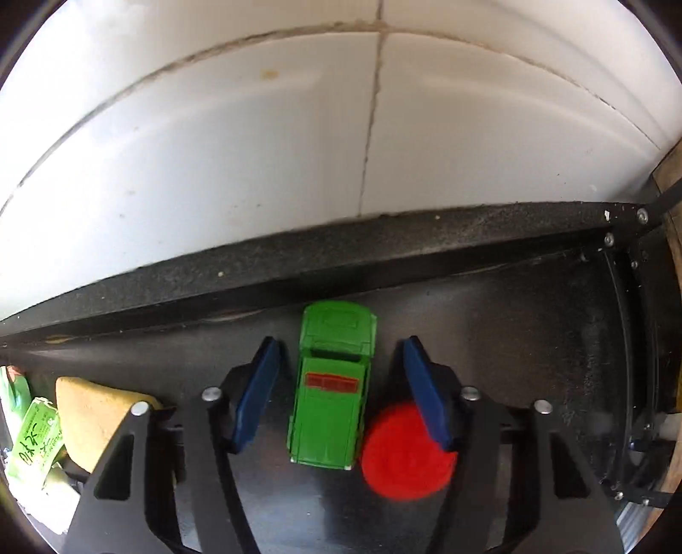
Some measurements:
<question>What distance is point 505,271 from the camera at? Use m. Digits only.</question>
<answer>0.145</answer>
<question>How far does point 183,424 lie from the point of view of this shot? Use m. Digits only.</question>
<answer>0.057</answer>
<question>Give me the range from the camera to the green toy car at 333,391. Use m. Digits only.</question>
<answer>0.098</answer>
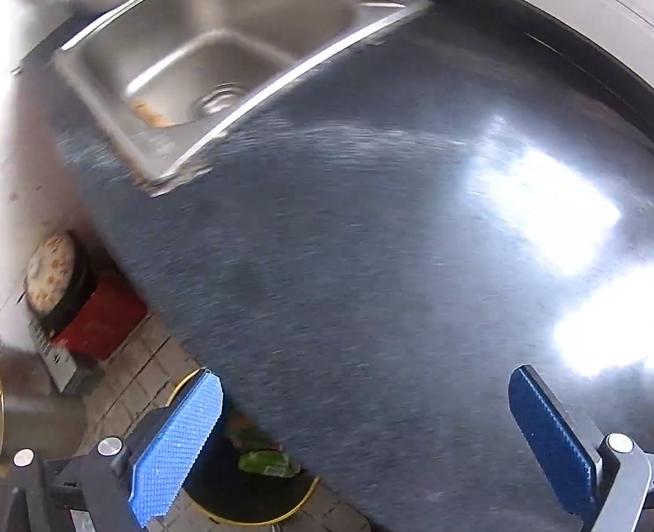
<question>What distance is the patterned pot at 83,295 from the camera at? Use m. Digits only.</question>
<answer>0.792</answer>
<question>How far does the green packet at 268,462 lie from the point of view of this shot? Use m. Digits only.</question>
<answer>0.615</answer>
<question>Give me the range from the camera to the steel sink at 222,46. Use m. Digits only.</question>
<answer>0.606</answer>
